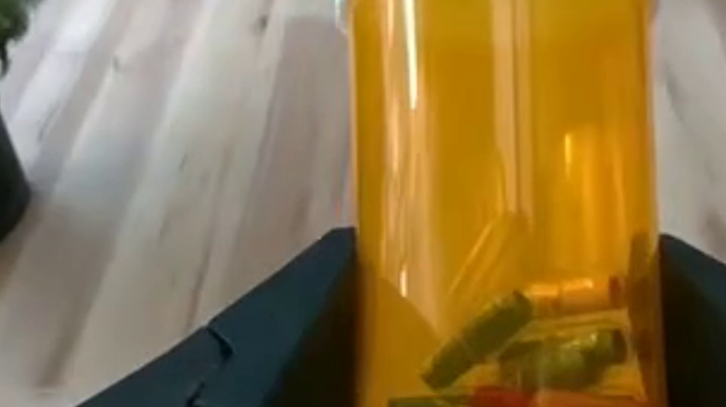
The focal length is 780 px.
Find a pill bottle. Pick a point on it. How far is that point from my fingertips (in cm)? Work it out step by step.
Where the fingertips would meet: at (513, 276), depth ≈ 11.0 cm
Pill bottle: at (506, 185), depth ≈ 8.8 cm
Ahead = object depth - fingertip depth = 8.8 - 11.0 = -2.2 cm
Right of the fingertips ≈ -0.3 cm
Down from the fingertips ≈ -1.4 cm
Total distance = sqrt(ahead^2 + right^2 + down^2) = sqrt((-2.2)^2 + (-0.3)^2 + (-1.4)^2) = 2.6 cm
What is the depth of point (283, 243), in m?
0.347
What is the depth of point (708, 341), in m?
0.083
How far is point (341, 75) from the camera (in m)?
0.428
